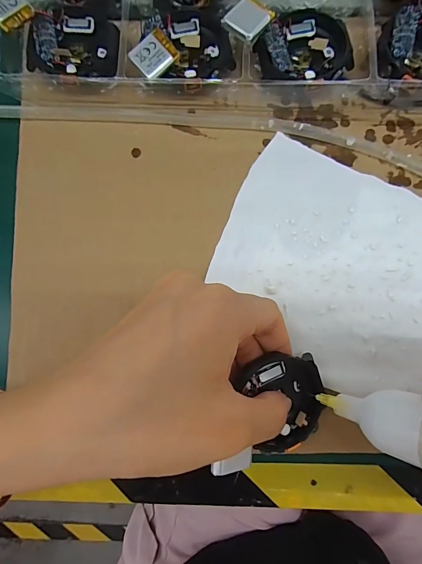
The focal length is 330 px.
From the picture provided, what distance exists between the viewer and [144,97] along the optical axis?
0.206m

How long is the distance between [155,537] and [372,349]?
0.284 metres

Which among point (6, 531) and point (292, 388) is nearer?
point (292, 388)

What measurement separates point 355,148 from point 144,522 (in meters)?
0.388

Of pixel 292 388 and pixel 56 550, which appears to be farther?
pixel 56 550

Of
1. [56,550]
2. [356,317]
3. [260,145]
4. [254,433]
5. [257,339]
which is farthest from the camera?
[56,550]

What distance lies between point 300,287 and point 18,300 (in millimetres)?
162

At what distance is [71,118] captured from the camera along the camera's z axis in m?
0.205

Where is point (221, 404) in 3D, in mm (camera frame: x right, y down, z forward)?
(4, 45, 117)

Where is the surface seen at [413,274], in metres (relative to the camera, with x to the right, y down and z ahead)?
(0.114, -0.004, 0.188)

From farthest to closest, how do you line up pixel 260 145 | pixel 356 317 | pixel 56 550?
pixel 56 550, pixel 260 145, pixel 356 317

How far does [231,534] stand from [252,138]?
303 millimetres

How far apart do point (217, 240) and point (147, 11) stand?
15.6cm

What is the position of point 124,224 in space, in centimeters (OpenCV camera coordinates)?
(-5.1, -3.4, 19.5)

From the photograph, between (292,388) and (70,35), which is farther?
(70,35)

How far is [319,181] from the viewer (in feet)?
0.650

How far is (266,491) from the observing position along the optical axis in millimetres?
172

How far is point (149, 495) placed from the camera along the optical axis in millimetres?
168

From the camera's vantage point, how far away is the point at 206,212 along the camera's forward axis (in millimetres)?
197

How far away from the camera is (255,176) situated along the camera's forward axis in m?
0.200

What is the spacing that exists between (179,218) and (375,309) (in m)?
0.123

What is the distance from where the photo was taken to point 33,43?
19.6cm

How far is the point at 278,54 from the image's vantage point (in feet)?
0.649
